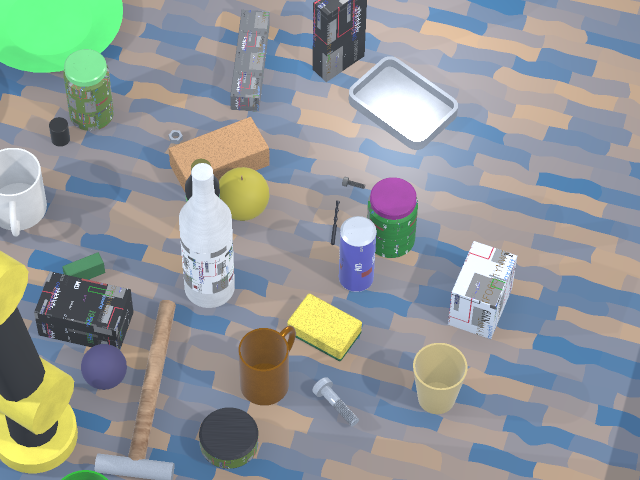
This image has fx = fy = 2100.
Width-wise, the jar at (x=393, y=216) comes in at 0.07 meters.
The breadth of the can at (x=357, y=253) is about 0.05 meters.
